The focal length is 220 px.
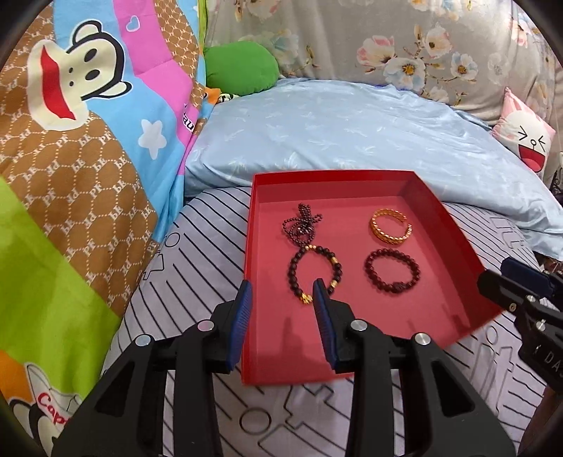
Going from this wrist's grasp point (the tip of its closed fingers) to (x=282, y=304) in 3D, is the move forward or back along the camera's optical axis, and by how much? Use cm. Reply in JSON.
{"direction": "forward", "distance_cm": 6.9}

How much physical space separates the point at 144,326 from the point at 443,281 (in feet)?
1.114

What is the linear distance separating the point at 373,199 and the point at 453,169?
8.45 inches

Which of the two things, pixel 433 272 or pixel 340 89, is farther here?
pixel 340 89

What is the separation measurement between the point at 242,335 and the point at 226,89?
0.834m

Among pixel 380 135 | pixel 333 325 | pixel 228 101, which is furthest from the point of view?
pixel 228 101

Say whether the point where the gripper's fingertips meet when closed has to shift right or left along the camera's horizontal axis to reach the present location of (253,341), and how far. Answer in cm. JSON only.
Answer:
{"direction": "left", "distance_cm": 2.4}

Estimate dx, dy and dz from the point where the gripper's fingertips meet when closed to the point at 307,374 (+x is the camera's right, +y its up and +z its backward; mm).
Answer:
(22, -87, -19)

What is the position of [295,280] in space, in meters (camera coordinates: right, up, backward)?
(0.014, -0.052, -0.215)

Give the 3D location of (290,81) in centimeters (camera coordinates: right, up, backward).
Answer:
(4.0, 66.6, -81.4)

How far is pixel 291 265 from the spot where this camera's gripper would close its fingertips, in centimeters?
9.7

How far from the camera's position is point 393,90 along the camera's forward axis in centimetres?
73.6

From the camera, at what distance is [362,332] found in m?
0.070

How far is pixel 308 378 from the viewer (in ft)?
0.485

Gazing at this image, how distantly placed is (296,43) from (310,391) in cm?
110.9

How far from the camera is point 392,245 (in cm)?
24.2

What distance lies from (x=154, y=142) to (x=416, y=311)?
1.297 feet

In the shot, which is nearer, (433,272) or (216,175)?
(433,272)

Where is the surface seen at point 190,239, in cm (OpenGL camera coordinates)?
(-11.8, -1.4, -26.6)

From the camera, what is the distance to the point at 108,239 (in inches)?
7.08

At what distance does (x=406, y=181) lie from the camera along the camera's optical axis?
0.289 m

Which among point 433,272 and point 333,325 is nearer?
point 333,325

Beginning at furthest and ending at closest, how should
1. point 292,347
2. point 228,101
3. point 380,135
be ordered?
point 228,101 > point 380,135 > point 292,347

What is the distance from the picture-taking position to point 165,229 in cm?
29.6

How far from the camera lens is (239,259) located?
0.242m

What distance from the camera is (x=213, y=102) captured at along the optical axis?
579mm

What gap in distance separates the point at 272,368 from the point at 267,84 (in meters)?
0.925
